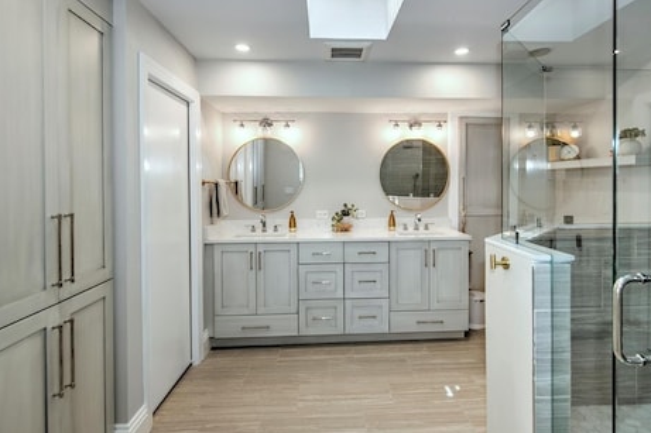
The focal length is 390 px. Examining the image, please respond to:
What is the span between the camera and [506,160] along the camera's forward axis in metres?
2.09

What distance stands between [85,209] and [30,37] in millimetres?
728

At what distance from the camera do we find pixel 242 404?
2716 millimetres

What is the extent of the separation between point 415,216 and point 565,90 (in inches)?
87.4

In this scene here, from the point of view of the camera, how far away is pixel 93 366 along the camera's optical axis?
1.96 meters

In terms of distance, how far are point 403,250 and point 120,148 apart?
2.38 metres

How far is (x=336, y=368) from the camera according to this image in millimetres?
3161

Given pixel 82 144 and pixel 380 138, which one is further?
pixel 380 138

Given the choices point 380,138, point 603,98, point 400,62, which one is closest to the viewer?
point 603,98

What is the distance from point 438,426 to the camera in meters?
2.36

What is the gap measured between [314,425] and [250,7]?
2499mm

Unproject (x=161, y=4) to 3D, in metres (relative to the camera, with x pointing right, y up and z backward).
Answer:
(-0.93, 1.22, -2.23)

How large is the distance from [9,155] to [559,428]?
2236mm

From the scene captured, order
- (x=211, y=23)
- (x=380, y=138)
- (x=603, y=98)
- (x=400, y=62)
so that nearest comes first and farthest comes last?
(x=603, y=98), (x=211, y=23), (x=400, y=62), (x=380, y=138)

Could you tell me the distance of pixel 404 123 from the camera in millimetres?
4000

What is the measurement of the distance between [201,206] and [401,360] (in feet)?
6.84

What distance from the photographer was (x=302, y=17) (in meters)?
2.36

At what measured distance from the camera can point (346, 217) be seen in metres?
4.01

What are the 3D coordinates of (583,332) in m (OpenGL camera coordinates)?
(1.11, -0.49, -1.63)

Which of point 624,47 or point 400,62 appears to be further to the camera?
point 400,62

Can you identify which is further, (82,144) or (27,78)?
(82,144)

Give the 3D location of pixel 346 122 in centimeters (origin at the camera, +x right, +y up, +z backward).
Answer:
(23, 100, -401)

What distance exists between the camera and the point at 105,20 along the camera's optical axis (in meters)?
1.97
